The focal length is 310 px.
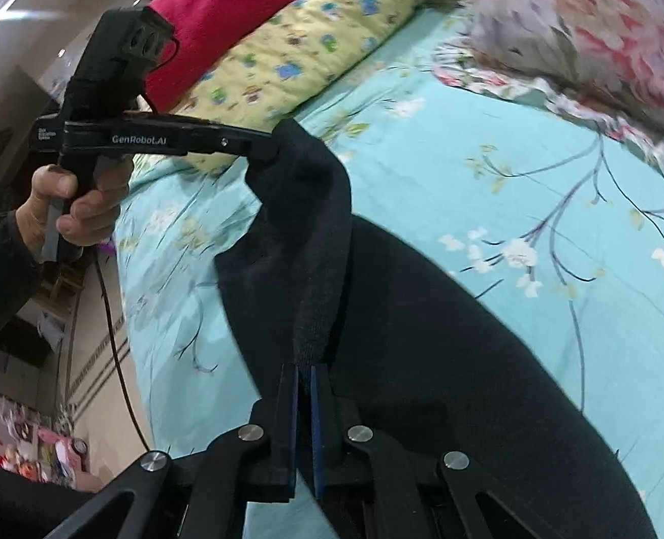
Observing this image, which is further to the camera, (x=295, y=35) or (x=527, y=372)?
(x=295, y=35)

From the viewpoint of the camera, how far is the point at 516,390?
0.468ft

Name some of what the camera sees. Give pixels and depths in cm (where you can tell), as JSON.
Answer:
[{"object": "room floor", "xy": [65, 372], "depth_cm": 240.2}, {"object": "red blanket", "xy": [233, 12]}]

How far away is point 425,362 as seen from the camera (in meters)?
0.177

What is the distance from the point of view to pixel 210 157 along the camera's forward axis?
436 mm

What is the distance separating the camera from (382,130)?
329 millimetres

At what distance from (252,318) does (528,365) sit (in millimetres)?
217

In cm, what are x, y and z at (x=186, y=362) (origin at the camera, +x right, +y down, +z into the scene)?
(-15.6, 9.9, 29.9)

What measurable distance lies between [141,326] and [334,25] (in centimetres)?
54.0

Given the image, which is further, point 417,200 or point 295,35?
point 295,35

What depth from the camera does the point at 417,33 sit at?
0.389m

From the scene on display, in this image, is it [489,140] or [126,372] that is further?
[126,372]

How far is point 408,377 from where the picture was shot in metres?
0.177

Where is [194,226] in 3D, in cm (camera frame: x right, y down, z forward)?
(-19.7, -6.6, 42.0)

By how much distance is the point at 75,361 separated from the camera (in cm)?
236.0

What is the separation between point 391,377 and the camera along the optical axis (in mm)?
181

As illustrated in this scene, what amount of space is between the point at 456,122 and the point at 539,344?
0.763 feet

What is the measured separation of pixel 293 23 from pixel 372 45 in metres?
0.133
